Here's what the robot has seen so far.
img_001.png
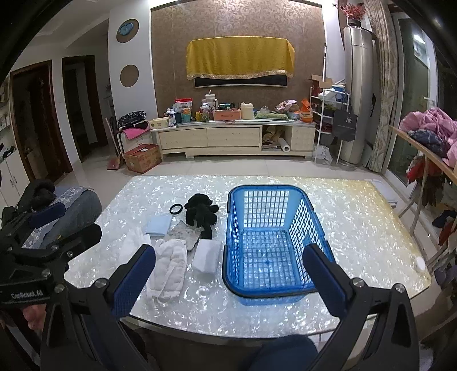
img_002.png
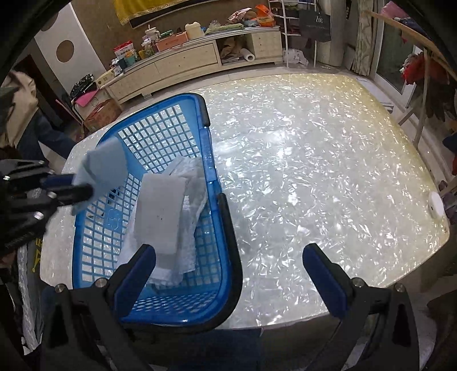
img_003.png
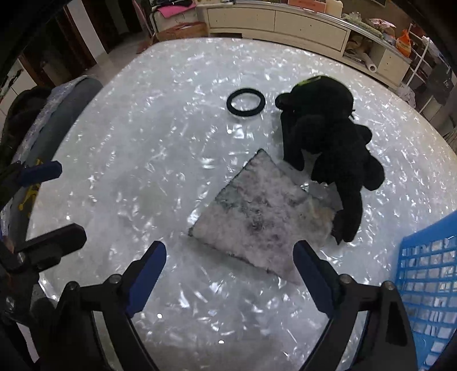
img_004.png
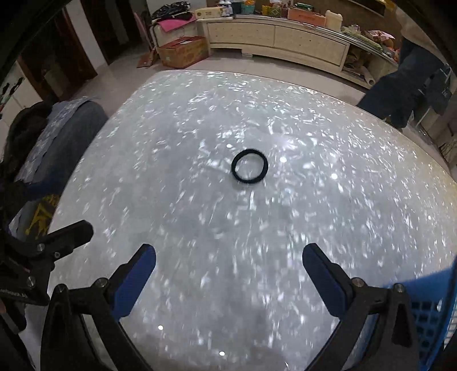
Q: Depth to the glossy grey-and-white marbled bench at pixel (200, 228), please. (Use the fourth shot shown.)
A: About 8.3 inches.
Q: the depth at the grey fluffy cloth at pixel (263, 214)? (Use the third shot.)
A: I'd say 5.3 inches.
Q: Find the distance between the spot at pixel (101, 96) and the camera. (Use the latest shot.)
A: The spot at pixel (101, 96) sits about 49.2 inches away.
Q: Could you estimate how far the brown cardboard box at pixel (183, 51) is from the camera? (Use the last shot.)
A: That's 40.2 inches.
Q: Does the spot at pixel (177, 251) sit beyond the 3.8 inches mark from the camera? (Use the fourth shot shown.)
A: yes
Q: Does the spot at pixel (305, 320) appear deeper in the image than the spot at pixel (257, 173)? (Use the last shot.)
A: no
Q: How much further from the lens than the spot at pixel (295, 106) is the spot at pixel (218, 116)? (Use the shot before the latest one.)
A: My estimate is 1.6 inches.
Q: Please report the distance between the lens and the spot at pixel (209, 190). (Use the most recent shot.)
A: Estimated at 9.0 inches.
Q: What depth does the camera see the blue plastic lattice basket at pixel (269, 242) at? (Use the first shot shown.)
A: It's about 17.2 inches away.
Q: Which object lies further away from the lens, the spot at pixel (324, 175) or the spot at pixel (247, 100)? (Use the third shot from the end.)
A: Looks like the spot at pixel (247, 100).
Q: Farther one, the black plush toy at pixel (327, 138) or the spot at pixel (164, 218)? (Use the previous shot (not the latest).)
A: The spot at pixel (164, 218), I'd say.
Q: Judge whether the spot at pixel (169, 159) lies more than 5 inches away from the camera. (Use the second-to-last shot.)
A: yes
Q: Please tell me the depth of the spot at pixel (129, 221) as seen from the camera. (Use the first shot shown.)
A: About 20.6 inches.
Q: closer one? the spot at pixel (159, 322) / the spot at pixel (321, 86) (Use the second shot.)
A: The spot at pixel (159, 322) is in front.
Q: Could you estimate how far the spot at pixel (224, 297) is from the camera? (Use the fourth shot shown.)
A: About 7.0 inches.
